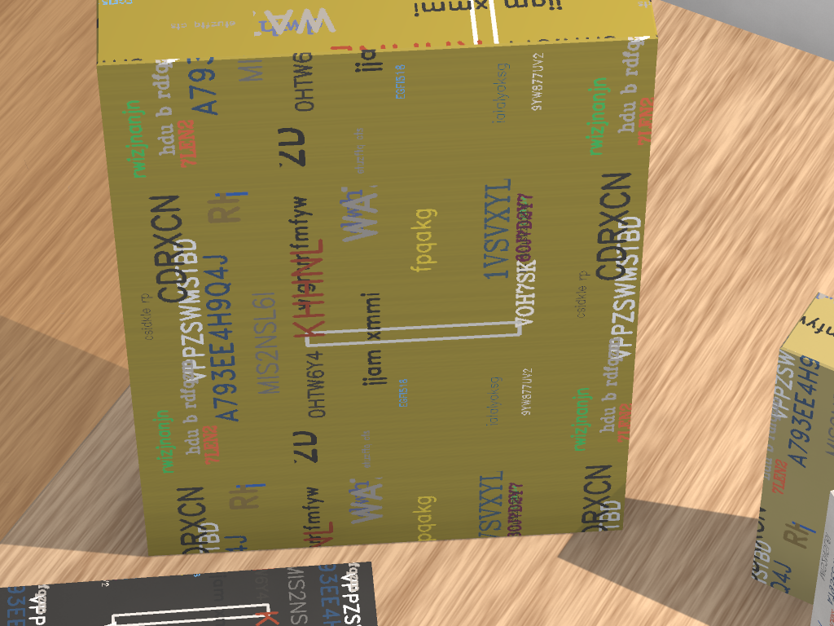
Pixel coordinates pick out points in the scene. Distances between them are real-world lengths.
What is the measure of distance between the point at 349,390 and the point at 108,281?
1.363 m

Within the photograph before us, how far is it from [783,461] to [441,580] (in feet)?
0.546

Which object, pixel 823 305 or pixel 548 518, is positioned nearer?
pixel 823 305

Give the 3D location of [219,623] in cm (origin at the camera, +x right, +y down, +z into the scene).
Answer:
(-8.5, 13.4, 133.1)

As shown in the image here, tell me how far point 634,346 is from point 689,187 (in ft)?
0.829

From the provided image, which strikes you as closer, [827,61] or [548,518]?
[548,518]

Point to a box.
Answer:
[378,263]

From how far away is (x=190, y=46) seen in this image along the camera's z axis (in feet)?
3.807

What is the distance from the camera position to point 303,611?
1335 millimetres

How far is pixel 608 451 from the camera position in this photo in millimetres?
1337

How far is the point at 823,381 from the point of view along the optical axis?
4.098 ft

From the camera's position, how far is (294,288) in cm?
125.0

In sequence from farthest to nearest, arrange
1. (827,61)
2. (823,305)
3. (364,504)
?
1. (827,61)
2. (364,504)
3. (823,305)

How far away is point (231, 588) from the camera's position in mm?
1344

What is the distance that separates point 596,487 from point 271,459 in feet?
0.474

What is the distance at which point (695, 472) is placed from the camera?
55.17 inches

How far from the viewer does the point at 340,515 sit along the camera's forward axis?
135.7cm

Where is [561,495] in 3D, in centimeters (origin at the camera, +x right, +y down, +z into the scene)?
(6.3, 8.0, 135.7)
